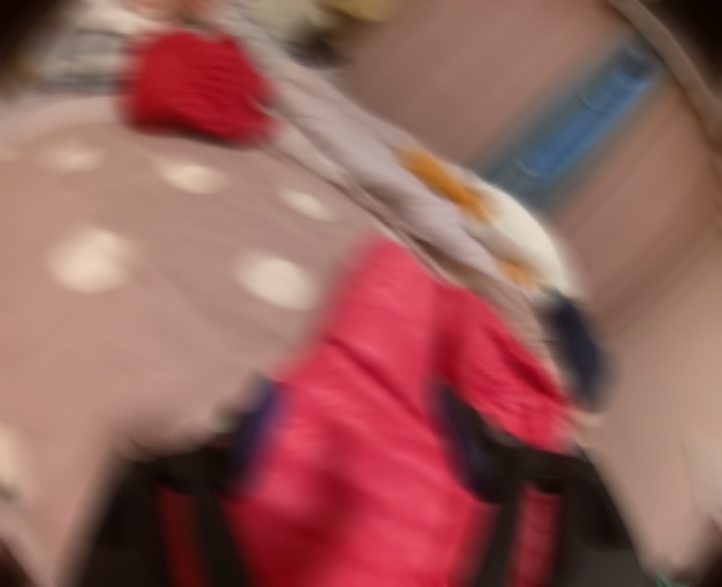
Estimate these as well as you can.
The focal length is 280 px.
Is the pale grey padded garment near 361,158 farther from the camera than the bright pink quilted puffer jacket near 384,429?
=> yes
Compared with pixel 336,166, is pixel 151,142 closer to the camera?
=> yes
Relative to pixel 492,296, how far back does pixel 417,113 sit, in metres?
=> 0.601
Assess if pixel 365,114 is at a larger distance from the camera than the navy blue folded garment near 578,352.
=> yes
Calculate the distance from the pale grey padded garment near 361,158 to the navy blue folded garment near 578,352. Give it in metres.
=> 0.728
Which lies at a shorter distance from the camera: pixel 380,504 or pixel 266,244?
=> pixel 380,504
